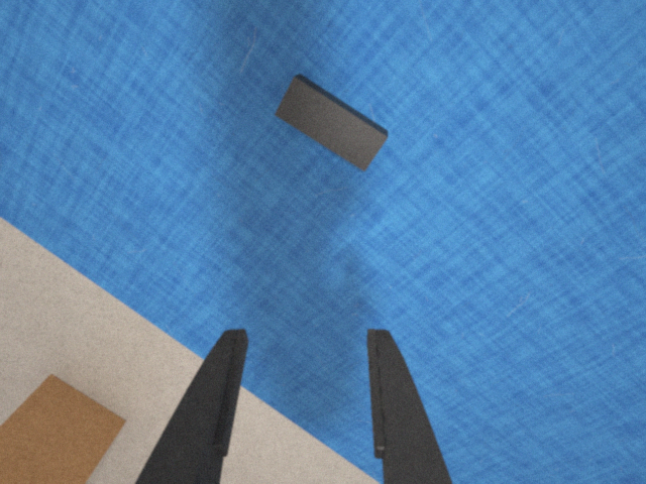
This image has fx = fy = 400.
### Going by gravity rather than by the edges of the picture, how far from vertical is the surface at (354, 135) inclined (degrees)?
Around 90 deg

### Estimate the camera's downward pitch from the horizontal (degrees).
Around 61 deg

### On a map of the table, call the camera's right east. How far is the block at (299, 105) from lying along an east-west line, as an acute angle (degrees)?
Around 31 deg

